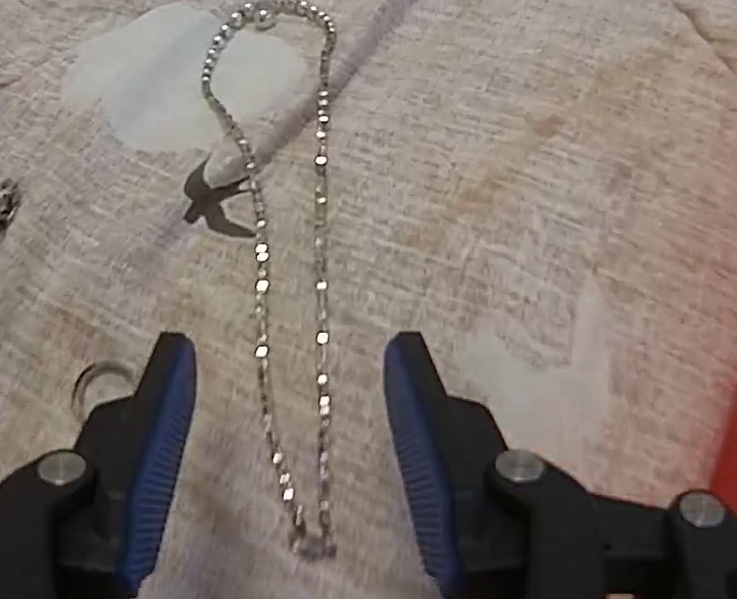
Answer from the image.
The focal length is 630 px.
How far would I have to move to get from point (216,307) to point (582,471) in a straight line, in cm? 10.2cm
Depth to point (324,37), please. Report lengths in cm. 19.7cm
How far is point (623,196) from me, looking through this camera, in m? 0.158m
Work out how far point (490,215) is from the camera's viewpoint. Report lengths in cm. 16.2cm
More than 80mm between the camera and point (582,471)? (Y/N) Y
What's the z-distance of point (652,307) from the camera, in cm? 14.6cm
